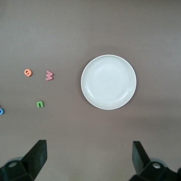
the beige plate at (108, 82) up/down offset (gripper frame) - 5 cm up
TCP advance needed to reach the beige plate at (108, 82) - 39 cm
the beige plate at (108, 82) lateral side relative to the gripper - Right
